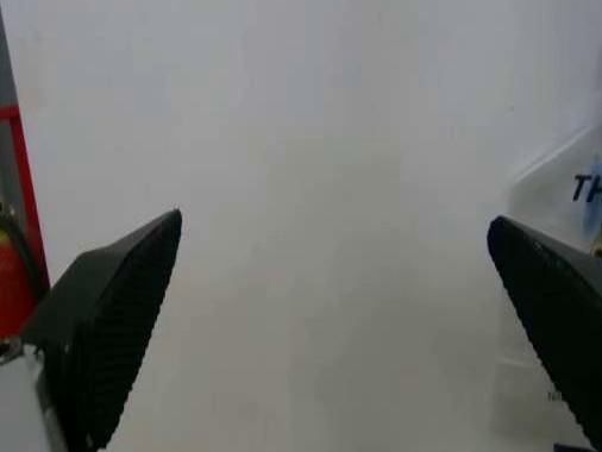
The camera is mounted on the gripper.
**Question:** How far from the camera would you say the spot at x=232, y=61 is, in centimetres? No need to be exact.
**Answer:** Roughly 50 centimetres.

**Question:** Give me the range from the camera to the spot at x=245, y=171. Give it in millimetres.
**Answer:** The camera is 523 millimetres from the spot at x=245, y=171.

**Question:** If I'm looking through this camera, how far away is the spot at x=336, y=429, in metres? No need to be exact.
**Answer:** I'd say 0.58 metres.

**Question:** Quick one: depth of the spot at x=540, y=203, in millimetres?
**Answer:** Around 475 millimetres.

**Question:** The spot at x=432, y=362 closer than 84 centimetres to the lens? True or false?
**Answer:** True.

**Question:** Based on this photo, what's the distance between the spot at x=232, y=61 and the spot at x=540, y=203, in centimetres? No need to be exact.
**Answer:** About 41 centimetres apart.

